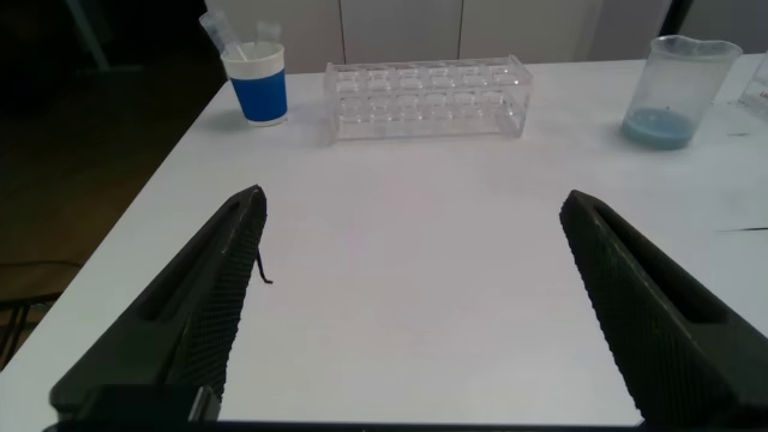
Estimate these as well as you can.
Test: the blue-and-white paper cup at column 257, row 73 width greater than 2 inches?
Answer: Yep
